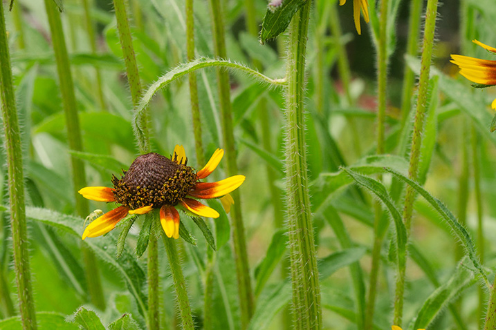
the yellow and brown flower near x=161, y=191 real-world length (cm) = 4.7
the yellow and brown flower near x=161, y=191 distance from lens (cm) = 37.7
